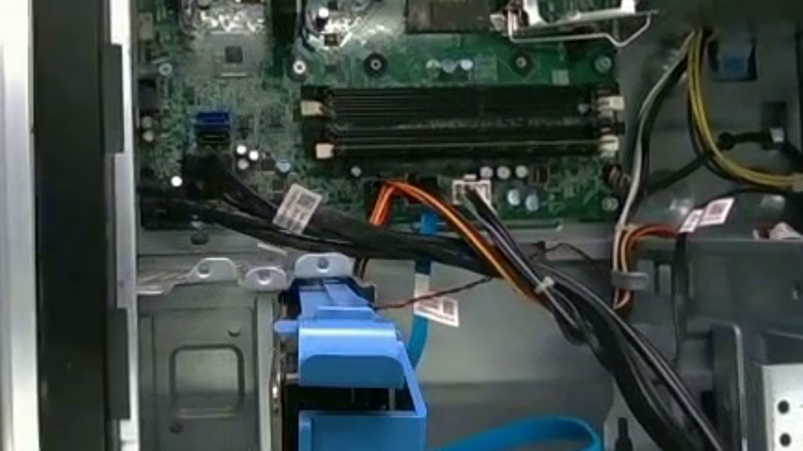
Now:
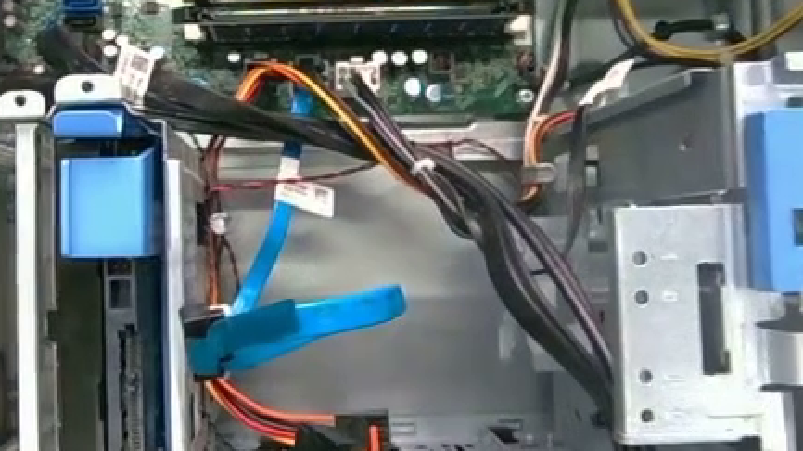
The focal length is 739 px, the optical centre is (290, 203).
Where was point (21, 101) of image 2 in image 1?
[264, 275]
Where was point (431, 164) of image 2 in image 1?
[551, 282]
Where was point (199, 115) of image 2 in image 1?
[347, 242]
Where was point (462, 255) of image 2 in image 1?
[556, 344]
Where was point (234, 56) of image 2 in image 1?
[356, 170]
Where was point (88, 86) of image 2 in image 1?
[323, 265]
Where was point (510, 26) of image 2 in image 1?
[603, 146]
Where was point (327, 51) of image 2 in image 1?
[435, 161]
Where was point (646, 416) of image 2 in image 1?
out of view
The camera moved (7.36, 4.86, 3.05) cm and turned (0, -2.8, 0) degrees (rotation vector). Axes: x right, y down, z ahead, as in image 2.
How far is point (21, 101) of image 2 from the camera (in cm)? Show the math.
In image 1: (264, 275)
Lens distortion: small
Corrected for the turn = (264, 275) rotated by (0, 2.8, 0) degrees = (300, 275)
Parallax in x = 300 - 21 = 279 px
Pixels from centre = 300 - 290 = 10 px
Depth = (focal length × move right - pixels from centre × move ahead) / parallax = (739 × 7.36 - 10 × 3.05) / 279 = (5439.04 - 30.5) / 279 = 5408.54 / 279 = 19.4 cm
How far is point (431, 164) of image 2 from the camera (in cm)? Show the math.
In image 1: (551, 282)
Lens distortion: small
Corrected for the turn = (551, 282) rotated by (0, 2.8, 0) degrees = (592, 283)
Parallax in x = 592 - 431 = 161 px
Pixels from centre = 592 - 290 = 302 px
Depth = (focal length × move right - pixels from centre × move ahead) / parallax = (739 × 7.36 - 302 × 3.05) / 161 = (5439.04 - 921.1) / 161 = 4517.94 / 161 = 28.1 cm
